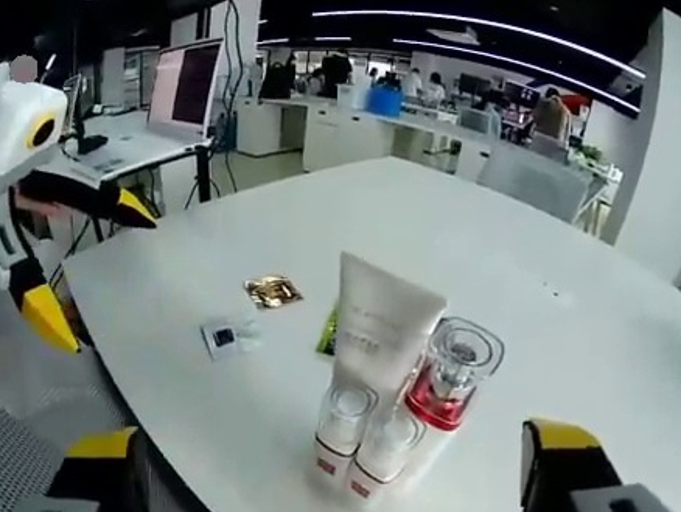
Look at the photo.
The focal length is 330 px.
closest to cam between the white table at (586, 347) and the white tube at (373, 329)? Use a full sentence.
Of the white table at (586, 347) and the white tube at (373, 329), the one in front from the camera's view is the white tube.
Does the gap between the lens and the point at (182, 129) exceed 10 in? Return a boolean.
true
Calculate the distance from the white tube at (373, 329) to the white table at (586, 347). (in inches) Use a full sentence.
The white table at (586, 347) lies at a distance from the white tube at (373, 329) of about 17.2 in.
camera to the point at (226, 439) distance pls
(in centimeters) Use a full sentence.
From the lens, the point at (226, 439) is about 24.3 cm away.
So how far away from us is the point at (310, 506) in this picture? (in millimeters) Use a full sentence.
The z-distance from the camera to the point at (310, 506) is 200 mm.
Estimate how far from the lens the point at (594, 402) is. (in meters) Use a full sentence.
The point at (594, 402) lies at roughly 0.300 m from the camera.
